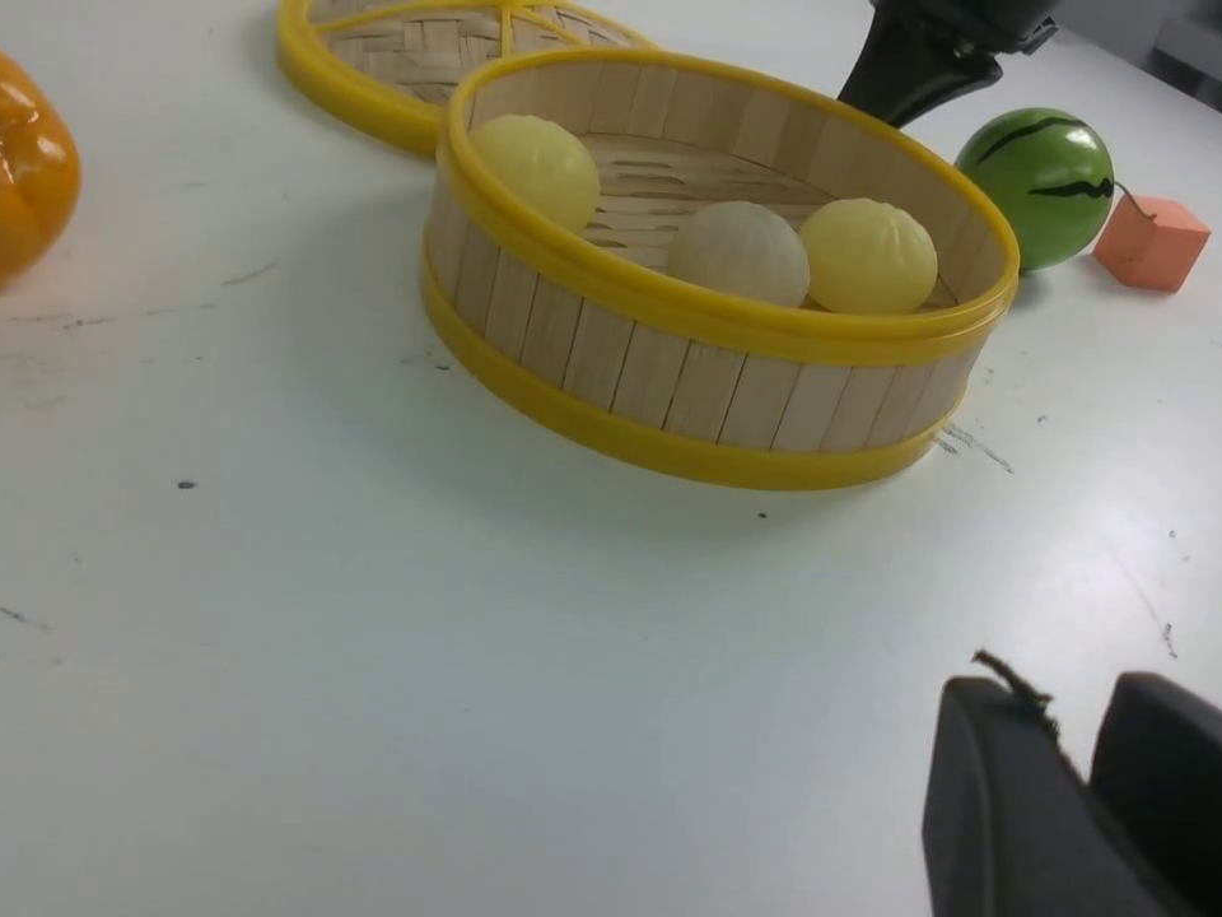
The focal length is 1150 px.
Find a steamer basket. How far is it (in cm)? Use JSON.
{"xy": [740, 392], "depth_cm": 36.7}
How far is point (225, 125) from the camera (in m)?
0.503
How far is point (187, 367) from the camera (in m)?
0.371
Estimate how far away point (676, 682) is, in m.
0.316
